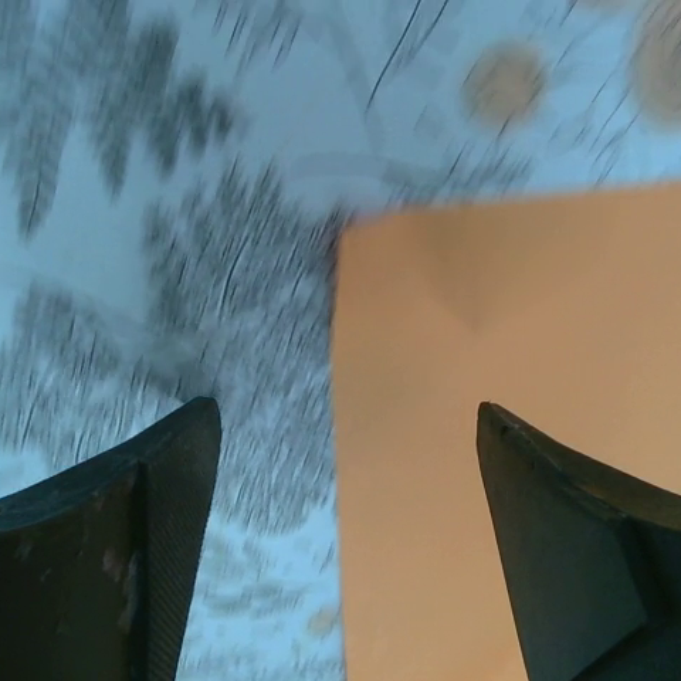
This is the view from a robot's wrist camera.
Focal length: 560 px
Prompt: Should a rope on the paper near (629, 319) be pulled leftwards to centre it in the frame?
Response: yes

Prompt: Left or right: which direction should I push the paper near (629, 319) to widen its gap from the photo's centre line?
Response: right

